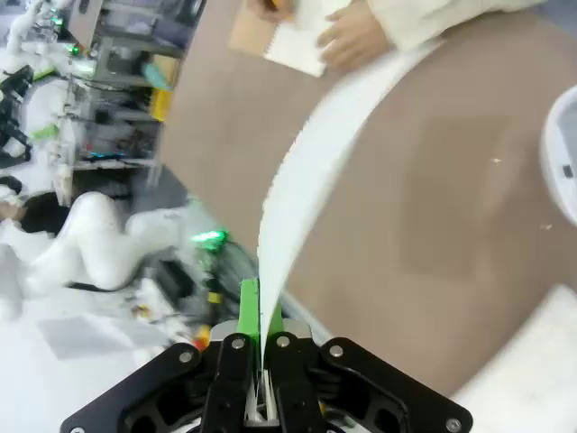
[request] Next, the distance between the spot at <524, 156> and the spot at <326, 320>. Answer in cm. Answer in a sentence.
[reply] That's roughly 41.1 centimetres.
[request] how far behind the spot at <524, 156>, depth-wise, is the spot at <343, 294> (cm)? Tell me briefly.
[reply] Roughly 20.6 centimetres.
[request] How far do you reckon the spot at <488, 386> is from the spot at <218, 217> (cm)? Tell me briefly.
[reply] Straight line: 61.7 centimetres.
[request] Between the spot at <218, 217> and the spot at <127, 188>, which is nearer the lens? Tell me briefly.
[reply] Should be the spot at <218, 217>.
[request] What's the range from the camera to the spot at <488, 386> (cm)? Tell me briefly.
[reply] Looks like 35.9 centimetres.
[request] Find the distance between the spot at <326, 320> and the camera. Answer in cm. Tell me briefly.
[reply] 55.9 centimetres, roughly.
